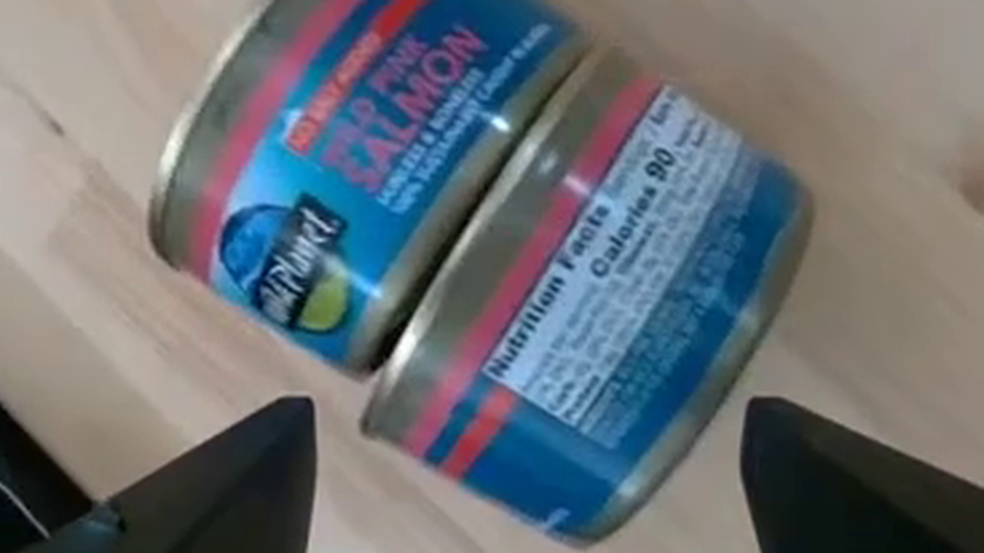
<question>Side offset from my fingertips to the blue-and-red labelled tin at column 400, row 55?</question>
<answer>left 1.8 centimetres</answer>
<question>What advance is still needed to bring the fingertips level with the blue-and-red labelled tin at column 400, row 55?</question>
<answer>approx. 4.2 centimetres</answer>
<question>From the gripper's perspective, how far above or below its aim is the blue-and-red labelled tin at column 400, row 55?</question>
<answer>up 4.3 centimetres</answer>
